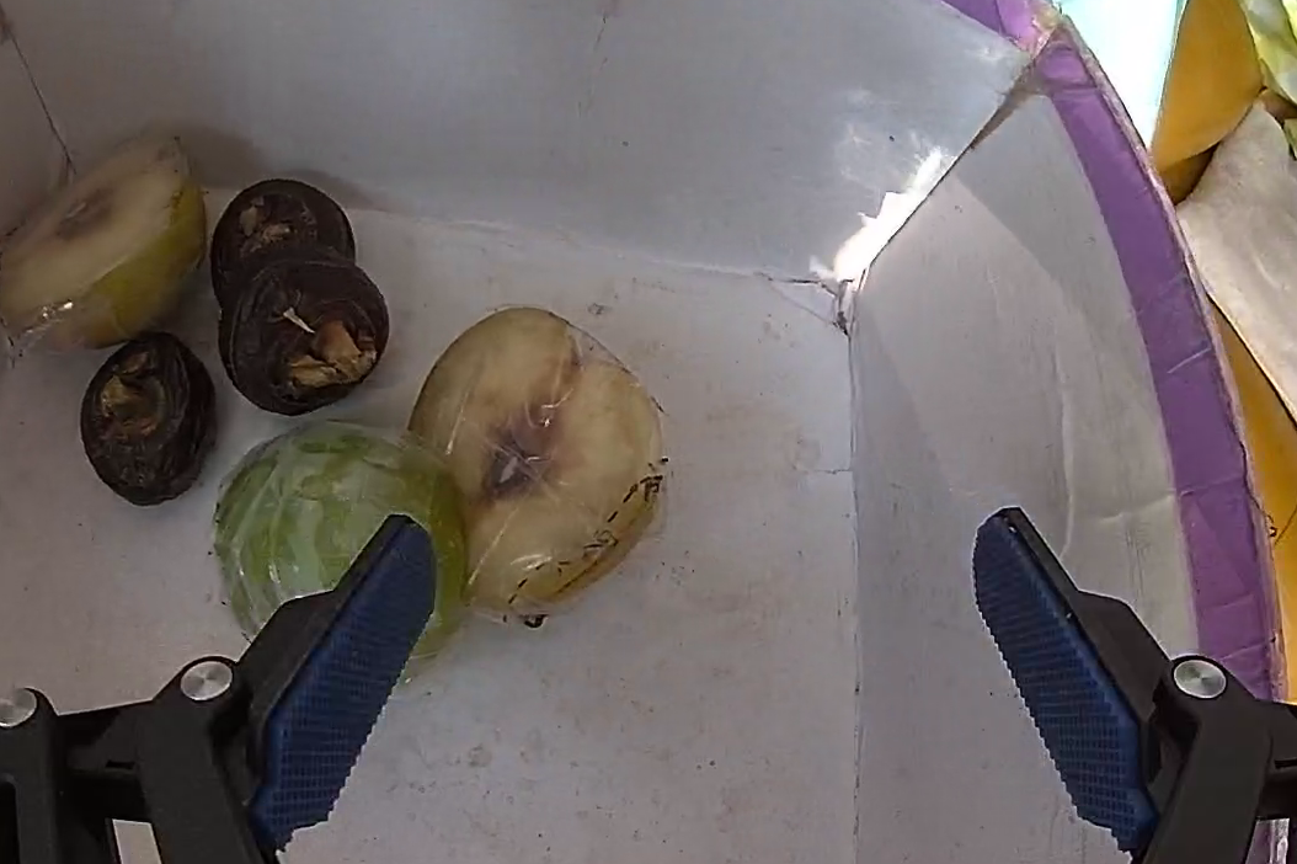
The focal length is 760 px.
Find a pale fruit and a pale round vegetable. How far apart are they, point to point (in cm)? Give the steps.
Pale fruit: at (550, 437), depth ≈ 14.9 cm
Pale round vegetable: at (99, 265), depth ≈ 12.6 cm
Offset across the image ≈ 10.7 cm
Depth offset = 14.9 - 12.6 = 2.3 cm
Straight-line distance = sqrt(offset across the image^2 + depth offset^2) = sqrt(10.7^2 + 2.3^2) = 10.9 cm
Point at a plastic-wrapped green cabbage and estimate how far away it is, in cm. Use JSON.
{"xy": [304, 497], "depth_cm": 12.6}
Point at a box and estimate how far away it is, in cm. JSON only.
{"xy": [735, 831], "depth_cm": 15.1}
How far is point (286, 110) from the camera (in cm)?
16.0
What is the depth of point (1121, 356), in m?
0.116
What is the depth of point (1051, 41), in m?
0.130
